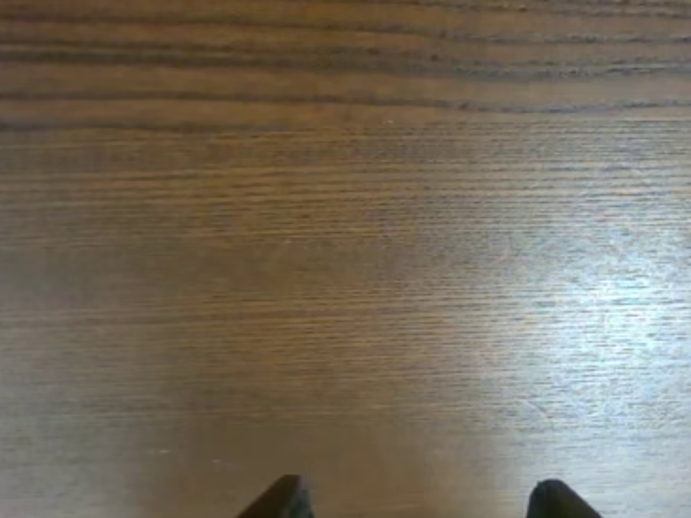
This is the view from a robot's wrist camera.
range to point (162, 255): 212mm
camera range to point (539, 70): 180mm
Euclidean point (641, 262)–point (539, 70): 82mm
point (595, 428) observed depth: 250mm
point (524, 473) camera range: 262mm
